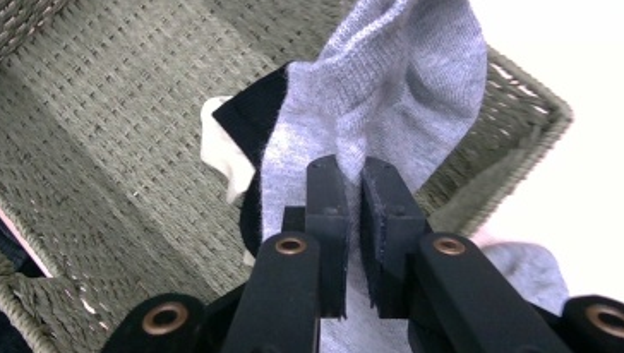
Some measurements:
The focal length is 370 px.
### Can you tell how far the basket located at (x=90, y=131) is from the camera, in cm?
Its depth is about 32.1 cm.

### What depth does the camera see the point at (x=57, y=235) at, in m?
The camera is 0.262 m from the point at (x=57, y=235).

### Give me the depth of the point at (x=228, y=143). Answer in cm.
28.8 cm.

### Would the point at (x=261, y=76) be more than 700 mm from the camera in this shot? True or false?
False

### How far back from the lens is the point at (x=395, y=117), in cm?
Estimated at 13.6 cm.

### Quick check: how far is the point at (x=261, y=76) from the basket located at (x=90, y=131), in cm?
Around 15.6 cm.

